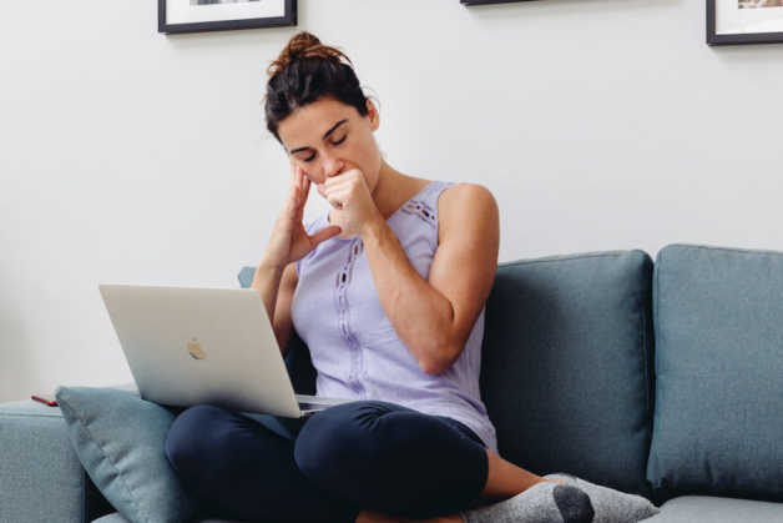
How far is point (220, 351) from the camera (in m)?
1.32
